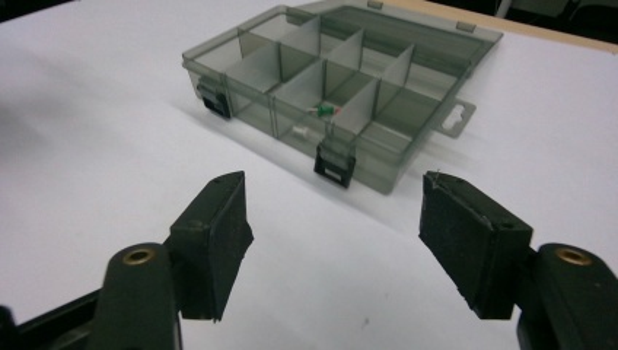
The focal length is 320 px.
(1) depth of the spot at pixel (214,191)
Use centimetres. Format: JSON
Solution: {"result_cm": 8.4}
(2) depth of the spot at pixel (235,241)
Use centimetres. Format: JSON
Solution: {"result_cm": 8.3}
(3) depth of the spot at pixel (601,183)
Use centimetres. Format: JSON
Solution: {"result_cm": 22.0}
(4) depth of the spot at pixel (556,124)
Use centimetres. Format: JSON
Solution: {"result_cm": 26.1}
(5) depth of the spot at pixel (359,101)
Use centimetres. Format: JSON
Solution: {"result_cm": 21.9}
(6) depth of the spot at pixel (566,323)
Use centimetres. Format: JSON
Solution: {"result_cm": 5.0}
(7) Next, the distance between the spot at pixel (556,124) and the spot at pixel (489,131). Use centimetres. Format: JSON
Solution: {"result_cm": 6.0}
